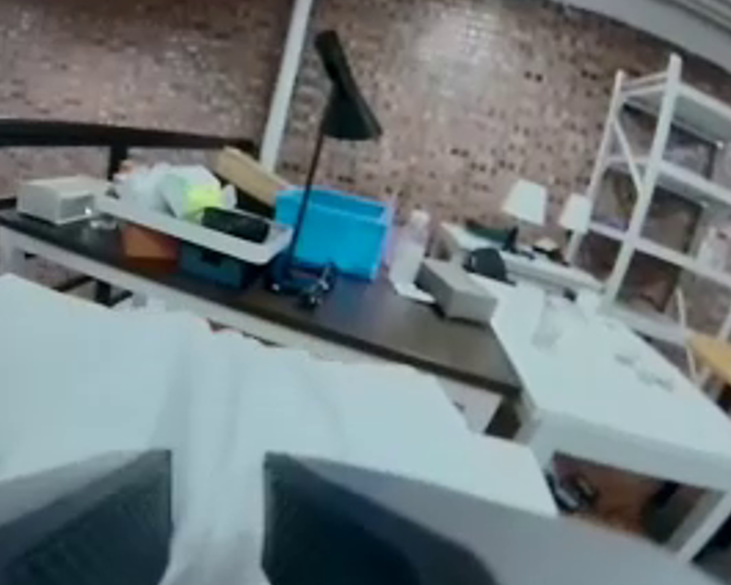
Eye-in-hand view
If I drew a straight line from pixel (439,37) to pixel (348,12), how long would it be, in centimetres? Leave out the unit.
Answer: 62
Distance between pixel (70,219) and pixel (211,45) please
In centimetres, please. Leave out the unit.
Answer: 243
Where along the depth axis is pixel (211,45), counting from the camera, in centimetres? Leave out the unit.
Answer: 256
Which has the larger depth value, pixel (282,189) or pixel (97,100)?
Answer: pixel (97,100)
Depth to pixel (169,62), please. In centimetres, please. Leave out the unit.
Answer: 259
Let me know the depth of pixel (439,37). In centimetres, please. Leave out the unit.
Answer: 253
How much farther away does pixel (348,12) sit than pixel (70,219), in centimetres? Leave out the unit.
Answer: 169
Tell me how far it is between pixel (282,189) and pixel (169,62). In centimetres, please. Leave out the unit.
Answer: 238
